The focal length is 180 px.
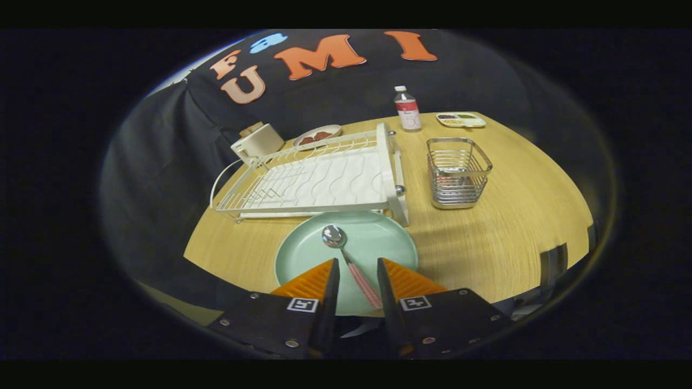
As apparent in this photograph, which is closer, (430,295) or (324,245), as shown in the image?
(430,295)

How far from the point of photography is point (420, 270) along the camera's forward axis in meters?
0.205

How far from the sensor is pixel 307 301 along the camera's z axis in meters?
0.073

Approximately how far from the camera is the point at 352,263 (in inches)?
9.02

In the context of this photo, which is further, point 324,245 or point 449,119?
point 449,119

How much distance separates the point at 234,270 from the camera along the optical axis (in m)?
0.301

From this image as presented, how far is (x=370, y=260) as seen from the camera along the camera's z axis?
0.230 meters

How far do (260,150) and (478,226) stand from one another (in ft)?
2.303

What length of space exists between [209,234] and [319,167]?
1.503 ft

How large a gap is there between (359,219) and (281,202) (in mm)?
223

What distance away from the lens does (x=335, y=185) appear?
385 millimetres

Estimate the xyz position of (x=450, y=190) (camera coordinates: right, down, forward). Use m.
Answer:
(0.141, -0.018, 0.222)

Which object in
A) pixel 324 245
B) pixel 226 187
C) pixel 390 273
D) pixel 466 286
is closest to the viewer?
pixel 390 273

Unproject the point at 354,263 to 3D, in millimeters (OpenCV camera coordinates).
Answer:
(6, 99, 235)

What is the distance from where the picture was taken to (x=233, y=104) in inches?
26.59

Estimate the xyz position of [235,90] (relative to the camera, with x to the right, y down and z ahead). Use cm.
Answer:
(-61.9, -68.5, 60.5)

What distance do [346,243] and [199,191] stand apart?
3.616ft

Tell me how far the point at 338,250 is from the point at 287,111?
822 millimetres

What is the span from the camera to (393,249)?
0.752 feet

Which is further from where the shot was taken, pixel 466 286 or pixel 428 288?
pixel 466 286

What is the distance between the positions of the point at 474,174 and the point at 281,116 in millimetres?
900

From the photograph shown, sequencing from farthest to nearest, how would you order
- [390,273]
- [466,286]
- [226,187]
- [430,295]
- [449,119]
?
[226,187]
[449,119]
[466,286]
[390,273]
[430,295]

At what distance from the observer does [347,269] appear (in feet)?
0.744
